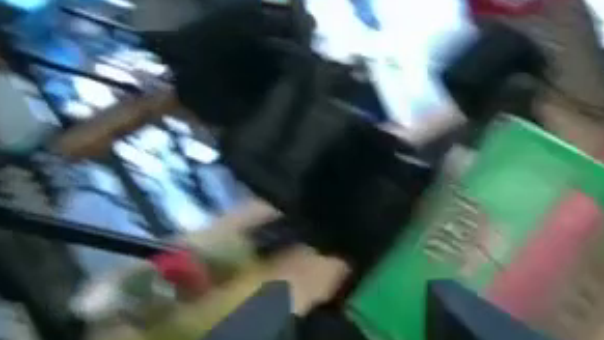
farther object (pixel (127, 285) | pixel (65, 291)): pixel (65, 291)
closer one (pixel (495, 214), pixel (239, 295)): pixel (495, 214)
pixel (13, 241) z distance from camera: 78 centimeters
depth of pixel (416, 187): 28 centimeters
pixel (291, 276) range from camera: 77 centimeters
